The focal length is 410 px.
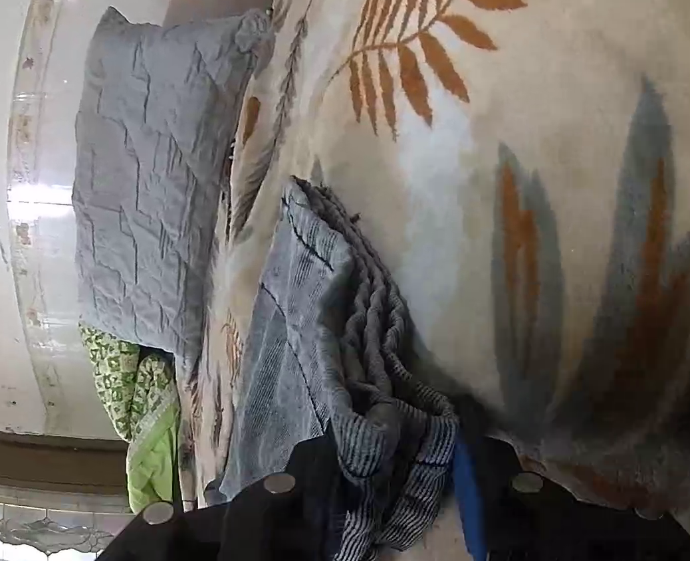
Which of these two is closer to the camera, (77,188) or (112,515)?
(77,188)

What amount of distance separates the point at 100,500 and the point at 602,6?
1654mm

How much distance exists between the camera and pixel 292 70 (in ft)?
1.134

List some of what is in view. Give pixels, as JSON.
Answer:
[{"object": "pants", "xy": [312, 333]}]

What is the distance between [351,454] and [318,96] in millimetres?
233

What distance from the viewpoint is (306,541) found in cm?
6.9

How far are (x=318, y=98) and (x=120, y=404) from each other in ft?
2.907

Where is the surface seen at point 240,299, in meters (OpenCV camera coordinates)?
(-0.072, 0.013, 0.277)

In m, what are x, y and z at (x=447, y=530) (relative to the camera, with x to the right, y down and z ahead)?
(0.032, 0.084, 0.116)

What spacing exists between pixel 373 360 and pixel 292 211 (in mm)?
90

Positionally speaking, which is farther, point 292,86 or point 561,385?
point 292,86

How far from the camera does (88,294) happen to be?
73.6 centimetres

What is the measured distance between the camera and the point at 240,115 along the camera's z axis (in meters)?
0.523

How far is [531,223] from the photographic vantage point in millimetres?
96

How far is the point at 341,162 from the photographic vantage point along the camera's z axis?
0.207 meters

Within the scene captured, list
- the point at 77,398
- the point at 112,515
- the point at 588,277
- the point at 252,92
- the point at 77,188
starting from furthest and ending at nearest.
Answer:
the point at 77,398
the point at 112,515
the point at 77,188
the point at 252,92
the point at 588,277

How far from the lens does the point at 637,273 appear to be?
0.069 m

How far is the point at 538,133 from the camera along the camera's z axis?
94mm
